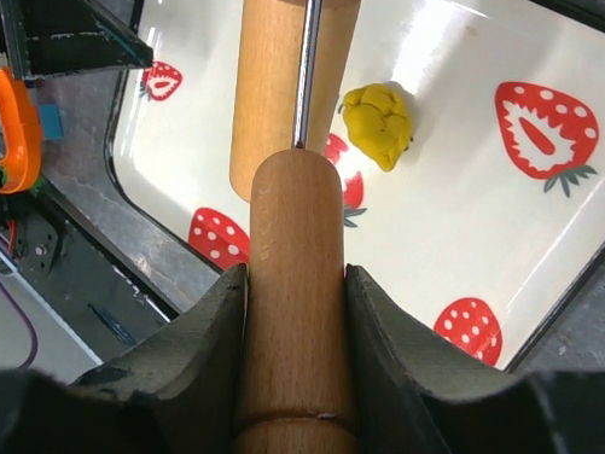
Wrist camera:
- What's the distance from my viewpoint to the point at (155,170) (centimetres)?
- Around 43.5 centimetres.
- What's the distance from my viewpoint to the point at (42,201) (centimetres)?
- Around 53.5 centimetres.
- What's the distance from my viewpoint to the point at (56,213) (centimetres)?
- Around 52.8 centimetres.
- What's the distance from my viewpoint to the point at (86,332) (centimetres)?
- Around 55.0 centimetres.
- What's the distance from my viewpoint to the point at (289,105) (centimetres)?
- Around 18.2 centimetres.
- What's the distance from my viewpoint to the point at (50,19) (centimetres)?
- Around 30.2 centimetres.
